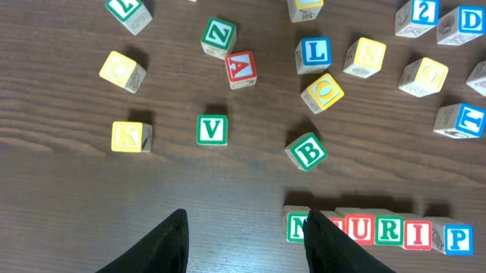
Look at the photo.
If you average the pixel positions of the yellow cube at column 323, row 93 and the yellow-faced cube at column 130, row 133, is the result to the right or left of the yellow-faced cube at column 130, row 133? Return JSON.
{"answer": "right"}
If we want the yellow cube at column 323, row 93 and the yellow-faced cube at column 130, row 133 less likely to touch, which way should the yellow-faced cube at column 130, row 133 be nudged sideways in the picture, left or right? Return JSON.
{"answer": "left"}
